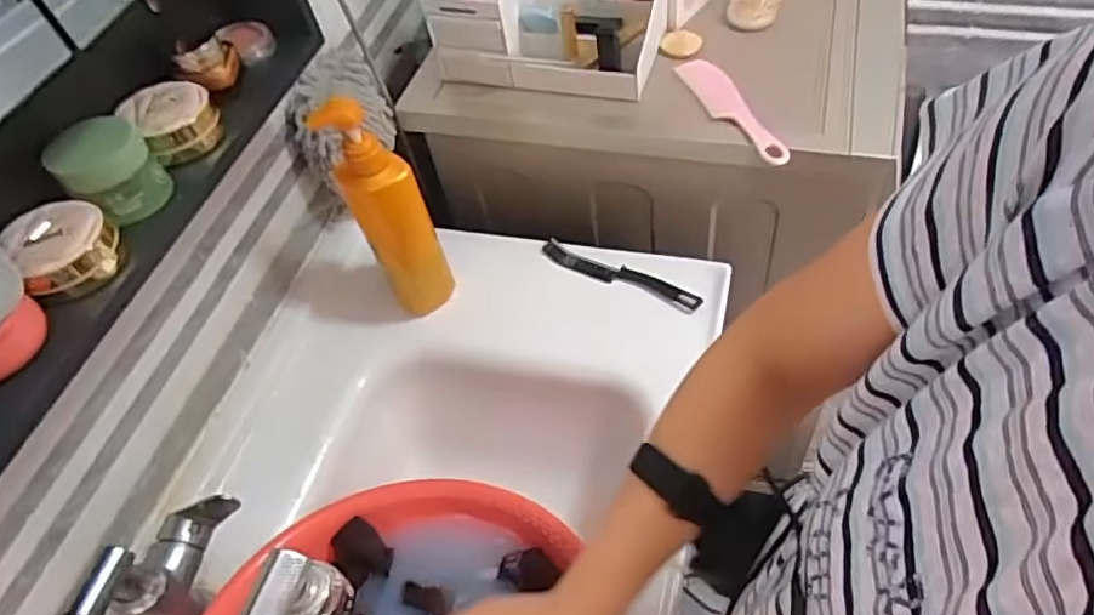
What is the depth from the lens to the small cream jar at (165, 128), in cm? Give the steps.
Edges: (143, 88), (206, 155)
Actual span across the view ≈ 7.5 cm
Apparent span = √((206 - 143)² + (155 - 88)²) = 92 px
Focal length ≈ 700 px
Distance from the camera = focal length · actual span / apparent span = 700 · 7.5 / 92 = 57.1 cm
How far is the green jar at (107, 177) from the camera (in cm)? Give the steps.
Edges: (70, 126), (153, 215)
Actual span across the view ≈ 9.0 cm
Apparent span = √((153 - 70)² + (215 - 126)²) = 122 px
Distance from the camera = focal length · actual span / apparent span = 700 · 9.0 / 122 = 51.6 cm
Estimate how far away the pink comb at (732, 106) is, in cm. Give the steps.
Edges: (690, 60), (776, 166)
Actual span across the view ≈ 15.9 cm
Apparent span = √((776 - 690)² + (166 - 60)²) = 136 px
Distance from the camera = focal length · actual span / apparent span = 700 · 15.9 / 136 = 81.8 cm
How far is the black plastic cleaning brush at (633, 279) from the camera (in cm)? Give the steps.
Edges: (542, 248), (701, 305)
Actual span across the view ≈ 20.3 cm
Apparent span = √((701 - 542)² + (305 - 248)²) = 169 px
Distance from the camera = focal length · actual span / apparent span = 700 · 20.3 / 169 = 84.1 cm
